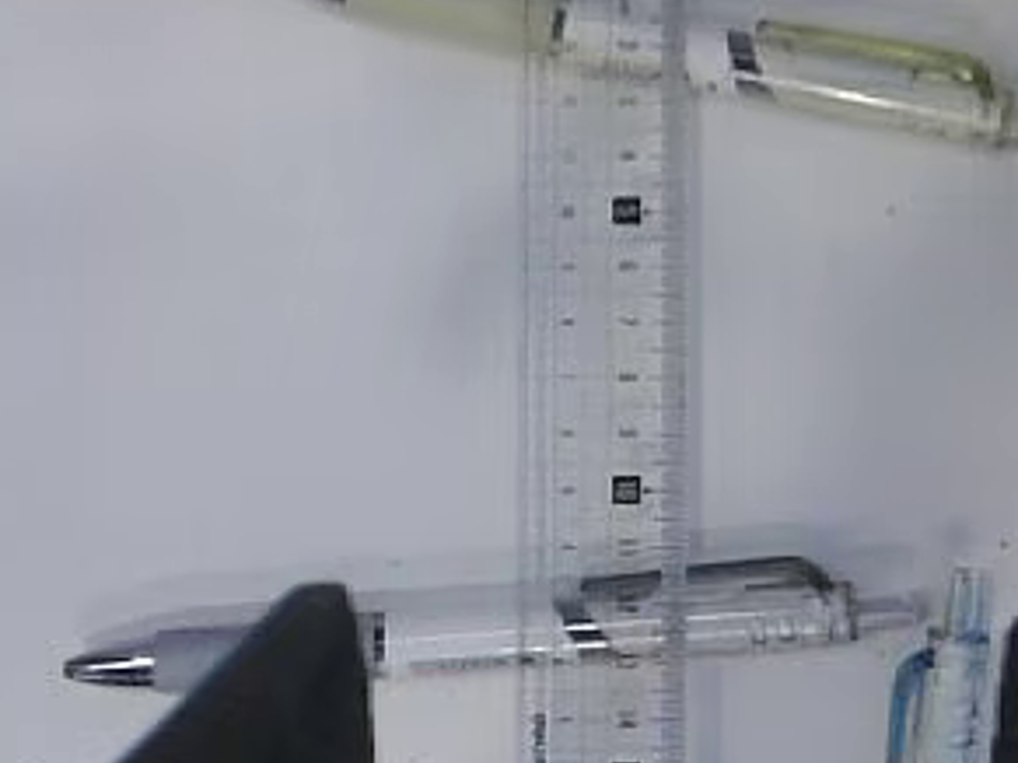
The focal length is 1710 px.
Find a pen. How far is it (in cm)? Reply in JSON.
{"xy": [802, 68], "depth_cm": 31.4}
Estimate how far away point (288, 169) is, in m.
0.318
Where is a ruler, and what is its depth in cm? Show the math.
Pixel: (606, 89)
Edges: (525, 351), (686, 352)
Apparent size = √((686 - 525)² + (352 - 351)²) = 161 px
Physical size ≈ 3.0 cm
Distance = focal length · physical size / apparent size = 1710 · 3.0 / 161 = 31.9 cm
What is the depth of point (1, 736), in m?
0.311
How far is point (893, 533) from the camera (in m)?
0.317
